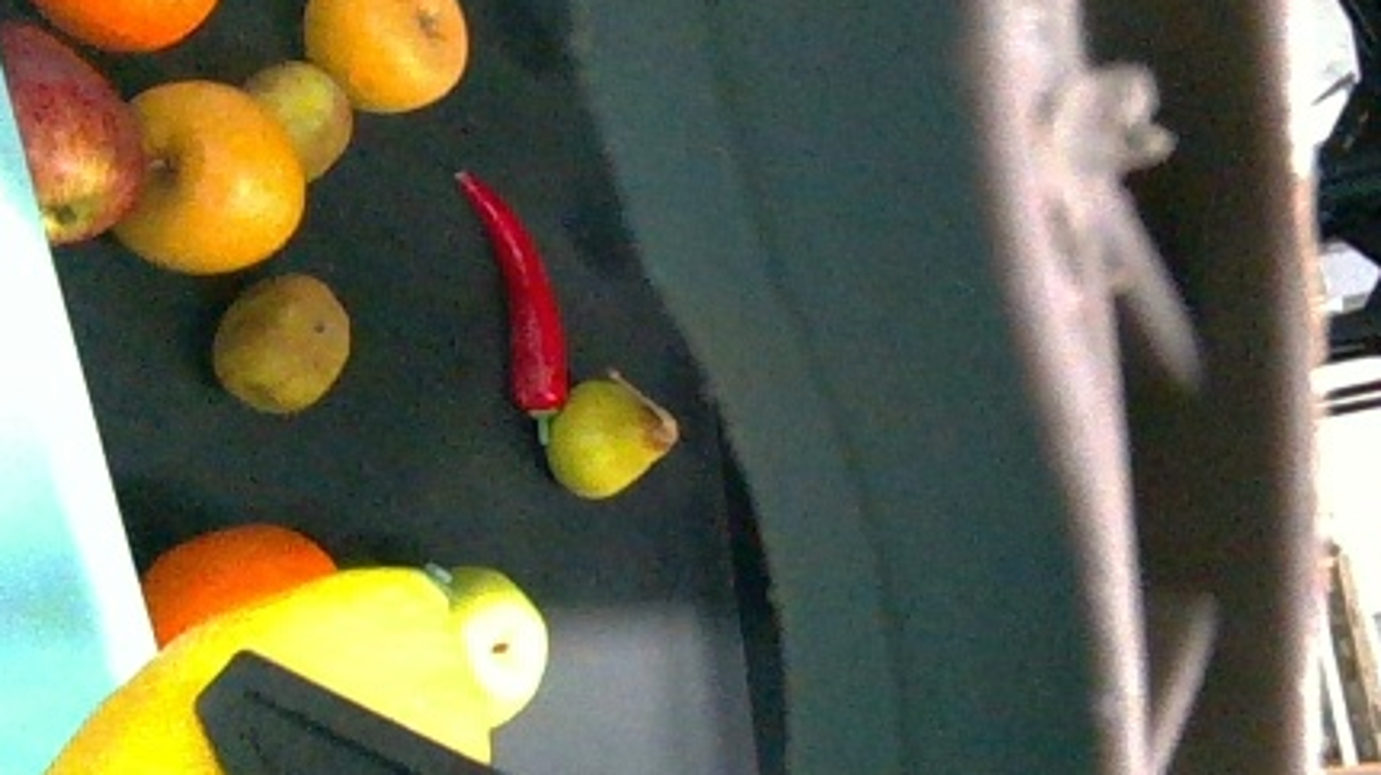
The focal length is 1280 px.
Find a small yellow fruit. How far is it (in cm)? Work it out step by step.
Pixel: (283, 337)
Edge pixels: (234, 393), (331, 295)
Size in pixels = √((331 − 234)² + (393 − 295)²) = 138 px
Actual size ≈ 6.0 cm
Distance = focal length × actual size ÷ size in pixels = 1280 × 6.0 ÷ 138 = 55.7 cm
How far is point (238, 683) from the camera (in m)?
0.13
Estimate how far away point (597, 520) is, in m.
0.80
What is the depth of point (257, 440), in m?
0.58
